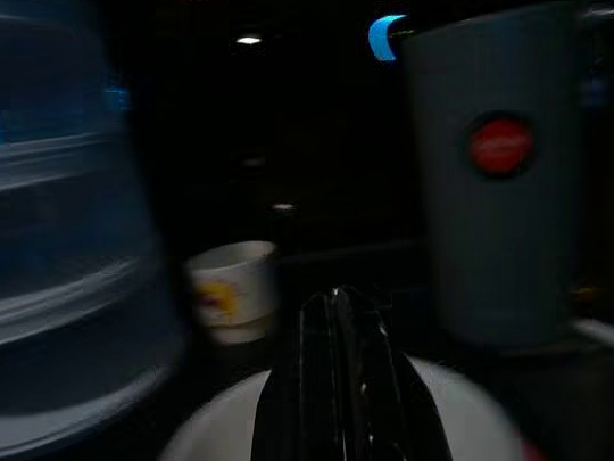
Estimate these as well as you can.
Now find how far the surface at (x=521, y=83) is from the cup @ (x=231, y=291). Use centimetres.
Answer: The cup @ (x=231, y=291) and the surface at (x=521, y=83) are 29.0 cm apart.
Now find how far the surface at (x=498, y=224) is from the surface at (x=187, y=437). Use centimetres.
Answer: The surface at (x=187, y=437) and the surface at (x=498, y=224) are 24.2 cm apart.
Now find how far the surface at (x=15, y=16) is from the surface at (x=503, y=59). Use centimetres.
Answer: The surface at (x=503, y=59) and the surface at (x=15, y=16) are 34.4 cm apart.
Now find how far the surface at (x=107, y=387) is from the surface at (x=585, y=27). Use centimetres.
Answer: The surface at (x=585, y=27) and the surface at (x=107, y=387) are 44.1 cm apart.
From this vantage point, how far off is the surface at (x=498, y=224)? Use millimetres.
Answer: The camera is separated from the surface at (x=498, y=224) by 323 mm.
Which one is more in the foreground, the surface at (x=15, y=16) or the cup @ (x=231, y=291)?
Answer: In this photo, of the surface at (x=15, y=16) and the cup @ (x=231, y=291), the one closer to the camera is the surface at (x=15, y=16).
